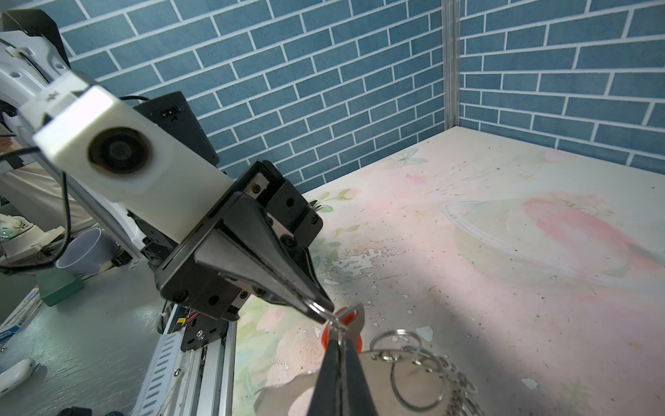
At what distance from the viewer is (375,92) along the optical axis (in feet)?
2.256

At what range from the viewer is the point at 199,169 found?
0.135 metres

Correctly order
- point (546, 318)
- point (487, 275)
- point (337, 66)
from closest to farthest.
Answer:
1. point (546, 318)
2. point (487, 275)
3. point (337, 66)

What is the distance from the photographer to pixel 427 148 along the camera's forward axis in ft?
2.232

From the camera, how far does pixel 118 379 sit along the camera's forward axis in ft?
1.202

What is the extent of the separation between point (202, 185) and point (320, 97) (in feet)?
1.934

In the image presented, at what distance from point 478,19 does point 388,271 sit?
0.643m

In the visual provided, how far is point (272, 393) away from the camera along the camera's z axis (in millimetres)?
286

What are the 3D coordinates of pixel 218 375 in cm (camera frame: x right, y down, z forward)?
(-16.6, 20.9, 32.9)

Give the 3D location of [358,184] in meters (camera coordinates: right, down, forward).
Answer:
(0.062, -0.080, 0.640)

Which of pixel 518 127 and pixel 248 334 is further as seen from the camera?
pixel 518 127

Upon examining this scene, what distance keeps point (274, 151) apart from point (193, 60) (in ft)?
0.861

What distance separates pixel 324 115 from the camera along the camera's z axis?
2.218 ft

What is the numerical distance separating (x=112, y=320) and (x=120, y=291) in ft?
0.323

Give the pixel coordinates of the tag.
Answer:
(325, 335)

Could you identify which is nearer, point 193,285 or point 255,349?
point 193,285

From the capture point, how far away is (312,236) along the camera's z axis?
0.620ft

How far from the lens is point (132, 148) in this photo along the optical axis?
0.315ft
